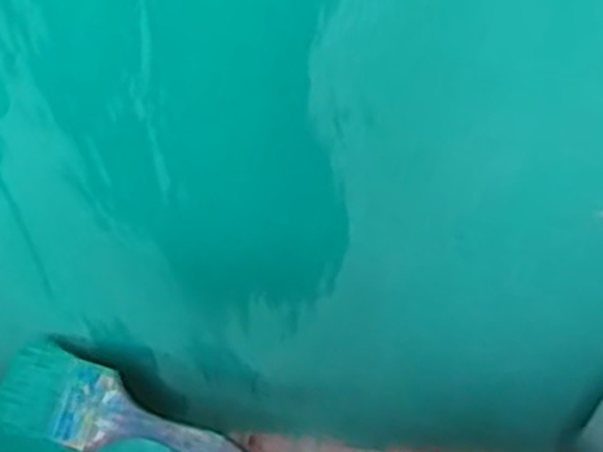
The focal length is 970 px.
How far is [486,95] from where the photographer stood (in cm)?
46.6

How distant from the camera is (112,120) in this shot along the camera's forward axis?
491 mm

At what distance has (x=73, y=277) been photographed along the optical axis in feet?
2.039

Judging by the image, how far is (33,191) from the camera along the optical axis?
547 mm

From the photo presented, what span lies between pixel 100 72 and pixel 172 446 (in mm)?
277

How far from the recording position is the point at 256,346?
2.223 ft

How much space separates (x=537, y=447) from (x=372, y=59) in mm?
458

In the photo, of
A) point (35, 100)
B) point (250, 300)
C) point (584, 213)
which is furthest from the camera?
point (250, 300)

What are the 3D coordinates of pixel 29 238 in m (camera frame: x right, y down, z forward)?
(-0.166, 0.007, 0.587)

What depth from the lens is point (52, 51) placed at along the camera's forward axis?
45.4cm

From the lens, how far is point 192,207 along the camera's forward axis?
553mm

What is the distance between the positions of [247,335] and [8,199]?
0.635 feet

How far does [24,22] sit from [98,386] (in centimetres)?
28.9

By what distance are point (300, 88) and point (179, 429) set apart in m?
0.274

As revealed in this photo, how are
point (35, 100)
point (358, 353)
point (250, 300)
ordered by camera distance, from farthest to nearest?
1. point (358, 353)
2. point (250, 300)
3. point (35, 100)

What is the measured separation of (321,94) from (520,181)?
4.85 inches

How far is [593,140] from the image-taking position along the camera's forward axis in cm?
48.8

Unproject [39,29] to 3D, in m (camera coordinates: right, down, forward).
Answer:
(-0.121, -0.091, 0.444)

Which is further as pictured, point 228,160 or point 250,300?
point 250,300

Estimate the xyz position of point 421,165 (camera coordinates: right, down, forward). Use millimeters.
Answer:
(63, -32, 513)

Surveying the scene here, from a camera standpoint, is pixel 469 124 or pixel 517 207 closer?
pixel 469 124

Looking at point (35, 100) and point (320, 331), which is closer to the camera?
point (35, 100)

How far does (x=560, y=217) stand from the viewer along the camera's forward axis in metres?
0.540
